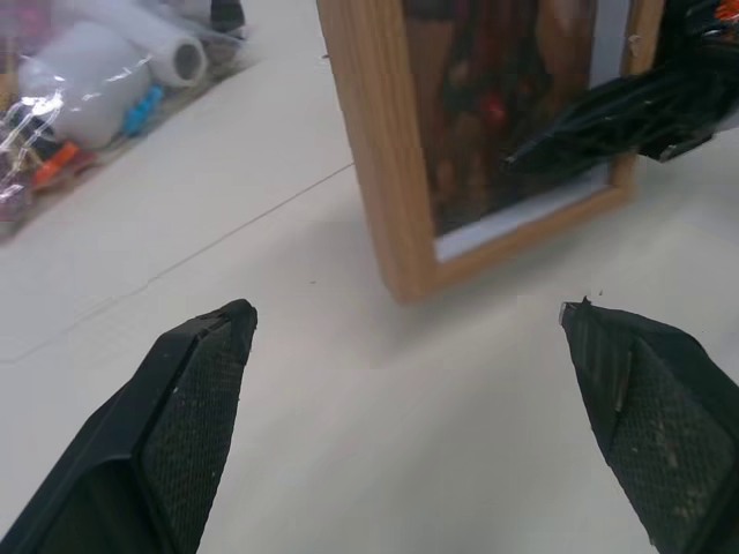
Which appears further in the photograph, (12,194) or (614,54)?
(12,194)

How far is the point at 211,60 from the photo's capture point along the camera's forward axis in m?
0.470

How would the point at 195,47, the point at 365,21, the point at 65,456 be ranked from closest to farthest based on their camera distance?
the point at 65,456
the point at 365,21
the point at 195,47

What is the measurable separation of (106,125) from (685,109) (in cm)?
43.3

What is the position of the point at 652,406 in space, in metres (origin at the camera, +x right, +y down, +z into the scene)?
(0.044, 0.020, 0.070)

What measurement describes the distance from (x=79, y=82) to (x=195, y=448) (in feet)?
1.412

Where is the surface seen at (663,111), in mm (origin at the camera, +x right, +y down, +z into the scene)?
(106, -61, 162)

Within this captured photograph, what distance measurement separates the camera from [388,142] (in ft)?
0.477

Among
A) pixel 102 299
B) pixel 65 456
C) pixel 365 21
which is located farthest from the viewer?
pixel 102 299

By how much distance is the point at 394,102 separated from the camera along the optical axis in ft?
0.458

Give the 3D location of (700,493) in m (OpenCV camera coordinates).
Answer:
(0.045, 0.029, 0.060)

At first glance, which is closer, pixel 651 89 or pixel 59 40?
pixel 651 89

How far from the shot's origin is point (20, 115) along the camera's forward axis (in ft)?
1.180

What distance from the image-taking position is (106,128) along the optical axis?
40.5 centimetres

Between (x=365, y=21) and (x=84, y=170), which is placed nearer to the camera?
(x=365, y=21)

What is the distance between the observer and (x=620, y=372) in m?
0.078

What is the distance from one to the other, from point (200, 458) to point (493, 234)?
0.466 feet

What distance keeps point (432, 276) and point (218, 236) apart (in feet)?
0.651

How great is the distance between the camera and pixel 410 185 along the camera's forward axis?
156mm

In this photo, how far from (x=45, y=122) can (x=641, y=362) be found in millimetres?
453

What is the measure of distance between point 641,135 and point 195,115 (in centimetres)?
39.3

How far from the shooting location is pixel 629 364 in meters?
0.075

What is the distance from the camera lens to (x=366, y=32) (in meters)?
0.126
